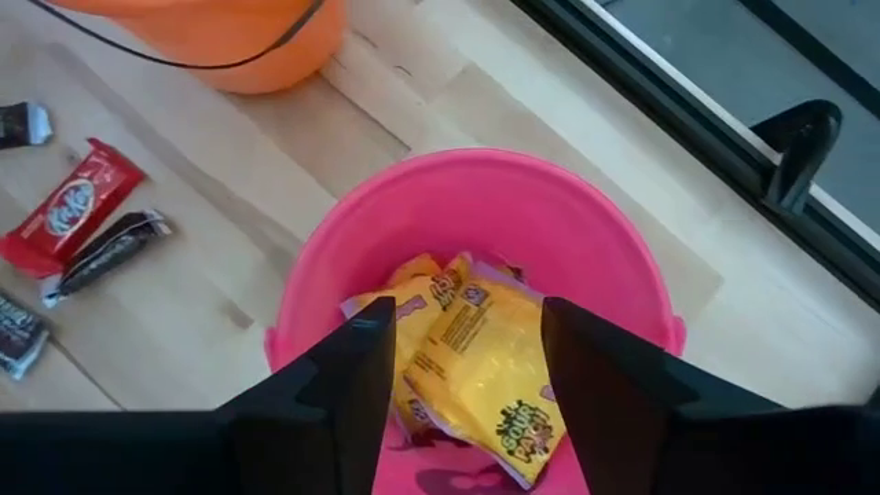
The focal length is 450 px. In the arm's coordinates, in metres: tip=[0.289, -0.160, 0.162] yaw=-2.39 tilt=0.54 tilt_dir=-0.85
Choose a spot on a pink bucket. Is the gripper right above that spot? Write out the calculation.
Pink bucket: at (492, 204)
Spot straight below the gripper: (456, 324)
Offset right in the image: about 0.016 m
Offset up in the image: about 0.054 m
Image right, in the arm's axes = (cos(yaw), sin(yaw)) = (cos(-2.39), sin(-2.39)) = (-0.731, -0.683)
Image up, in the arm's axes = (-sin(yaw), cos(yaw)) = (0.683, -0.731)
Move = offset right * image right + offset up * image up = 0.016 * (-0.731, -0.683) + 0.054 * (0.683, -0.731) = (0.025, -0.050) m
Goal = tip + move = (0.289, -0.160) + (0.025, -0.050) = (0.314, -0.210) m
Distance to move = sqrt(0.025^2 + (-0.050)^2) = 0.056 m
Lined up (within 0.02 m)? 0.056 >= 0.02, so no
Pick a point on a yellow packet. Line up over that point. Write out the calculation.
Yellow packet: at (477, 378)
Spot straight below the gripper: (456, 324)
Offset right in the image: about 0.009 m
Offset up in the image: about -0.025 m
Image right, in the arm's axes = (cos(yaw), sin(yaw)) = (cos(-2.39), sin(-2.39)) = (-0.731, -0.683)
Image up, in the arm's axes = (-sin(yaw), cos(yaw)) = (0.683, -0.731)
Move = offset right * image right + offset up * image up = 0.009 * (-0.731, -0.683) + (-0.025) * (0.683, -0.731) = (-0.024, 0.012) m
Goal = tip + move = (0.289, -0.160) + (-0.024, 0.012) = (0.265, -0.148) m
Distance to move = sqrt((-0.024)^2 + 0.012^2) = 0.027 m
Lined up to begin with (within 0.02 m)? 0.027 >= 0.02, so no
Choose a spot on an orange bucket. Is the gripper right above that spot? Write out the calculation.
Orange bucket: at (202, 32)
Spot straight below the gripper: (456, 324)
Offset right in the image: about -0.103 m
Offset up in the image: about 0.114 m
Image right, in the arm's axes = (cos(yaw), sin(yaw)) = (cos(-2.39), sin(-2.39)) = (-0.731, -0.683)
Image up, in the arm's axes = (-sin(yaw), cos(yaw)) = (0.683, -0.731)
Move = offset right * image right + offset up * image up = -0.103 * (-0.731, -0.683) + 0.114 * (0.683, -0.731) = (0.153, -0.013) m
Goal = tip + move = (0.289, -0.160) + (0.153, -0.013) = (0.442, -0.173) m
Distance to move = sqrt(0.153^2 + (-0.013)^2) = 0.154 m
Lined up (within 0.02 m)? 0.154 >= 0.02, so no
